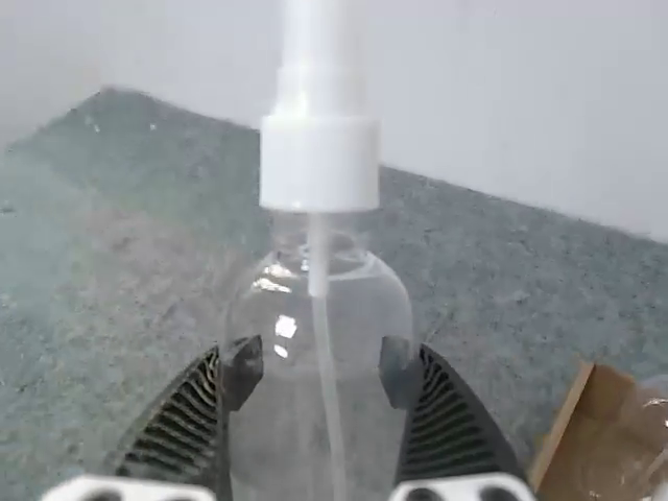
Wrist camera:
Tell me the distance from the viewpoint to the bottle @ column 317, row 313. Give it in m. The bottle @ column 317, row 313 sits about 0.104 meters away.
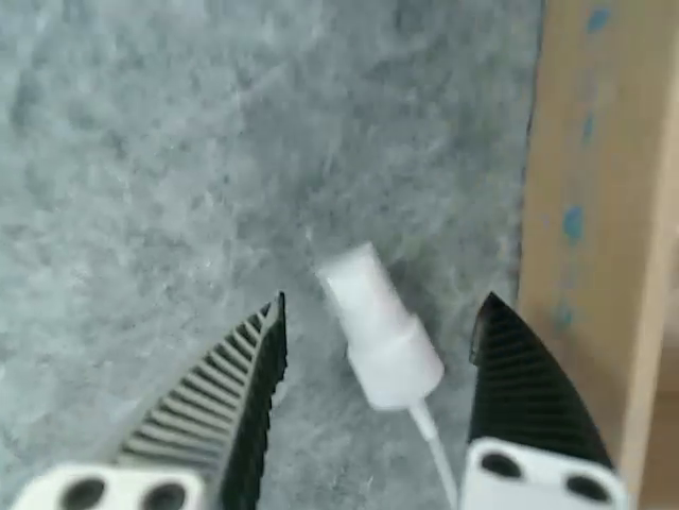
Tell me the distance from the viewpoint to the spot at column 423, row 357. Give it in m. The spot at column 423, row 357 sits about 0.138 meters away.
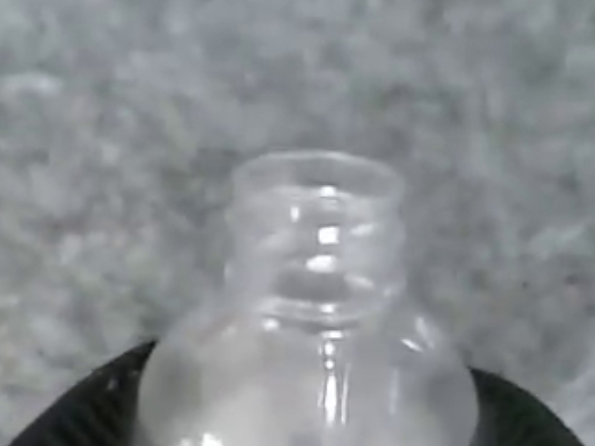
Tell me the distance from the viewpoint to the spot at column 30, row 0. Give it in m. The spot at column 30, row 0 sits about 0.114 meters away.
